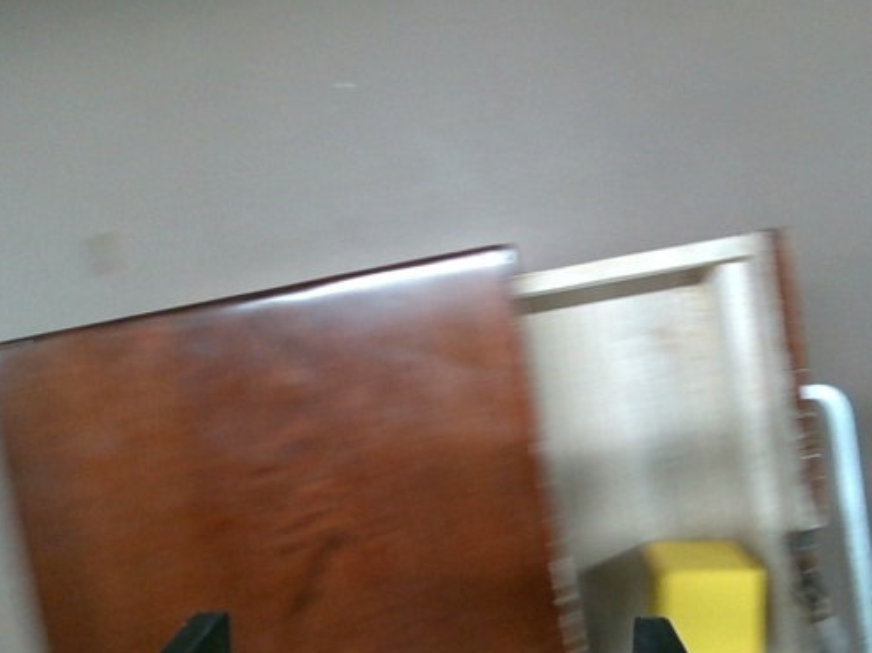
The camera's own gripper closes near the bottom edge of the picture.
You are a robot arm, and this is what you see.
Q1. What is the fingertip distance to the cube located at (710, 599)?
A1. Distance is 22.1 cm.

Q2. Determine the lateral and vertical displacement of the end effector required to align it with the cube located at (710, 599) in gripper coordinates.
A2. Go 12.6 cm to the right and 6.5 cm down.

